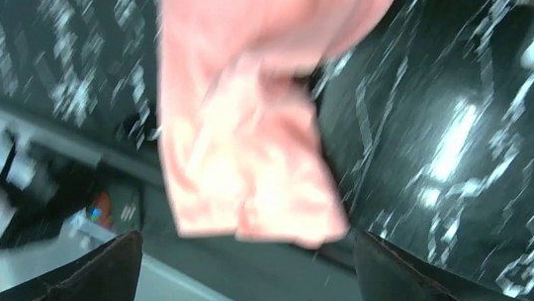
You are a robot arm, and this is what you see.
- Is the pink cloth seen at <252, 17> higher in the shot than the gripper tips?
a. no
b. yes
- b. yes
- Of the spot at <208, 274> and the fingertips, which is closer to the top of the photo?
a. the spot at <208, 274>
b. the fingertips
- b. the fingertips
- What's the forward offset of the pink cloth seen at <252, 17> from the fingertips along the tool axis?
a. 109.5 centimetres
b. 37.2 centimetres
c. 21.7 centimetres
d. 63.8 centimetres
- c. 21.7 centimetres
